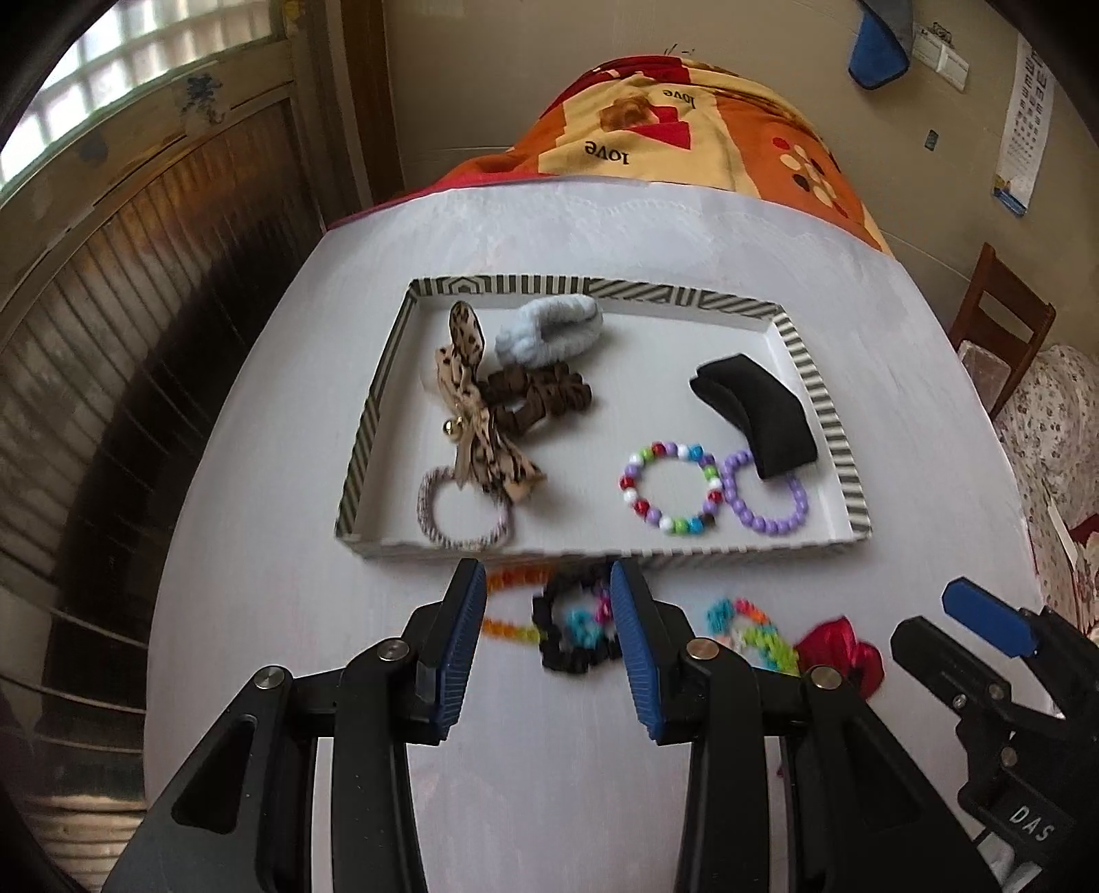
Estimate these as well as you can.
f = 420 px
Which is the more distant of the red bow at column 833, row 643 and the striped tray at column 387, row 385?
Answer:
The striped tray is more distant.
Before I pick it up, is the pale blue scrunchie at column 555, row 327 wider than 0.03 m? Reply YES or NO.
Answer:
YES
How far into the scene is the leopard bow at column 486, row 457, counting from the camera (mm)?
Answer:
The camera is 250 mm from the leopard bow at column 486, row 457.
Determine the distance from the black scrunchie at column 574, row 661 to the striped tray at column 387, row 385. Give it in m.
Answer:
0.212 m or so.
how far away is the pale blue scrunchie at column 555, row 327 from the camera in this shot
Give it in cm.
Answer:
Estimated at 29.6 cm.
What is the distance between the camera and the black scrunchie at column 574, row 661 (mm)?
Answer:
The camera is 196 mm from the black scrunchie at column 574, row 661.
